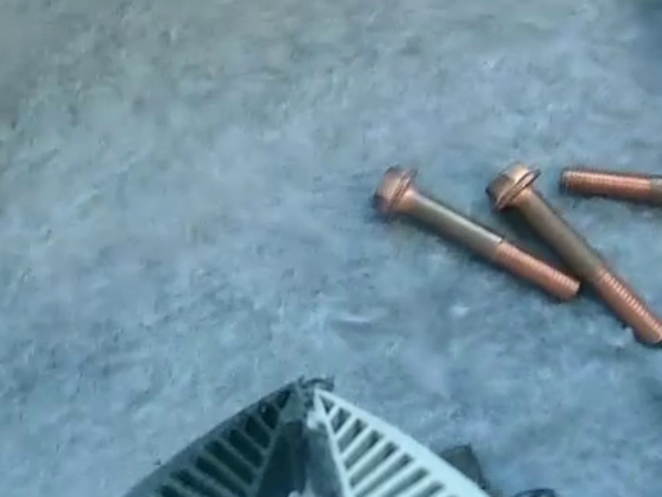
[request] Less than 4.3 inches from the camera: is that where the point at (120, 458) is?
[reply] no
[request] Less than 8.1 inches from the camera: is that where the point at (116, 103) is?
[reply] no
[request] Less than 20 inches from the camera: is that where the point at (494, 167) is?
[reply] yes
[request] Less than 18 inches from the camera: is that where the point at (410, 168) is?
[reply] yes
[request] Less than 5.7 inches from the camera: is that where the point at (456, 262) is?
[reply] no
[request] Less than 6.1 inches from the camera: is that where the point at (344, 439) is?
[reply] yes
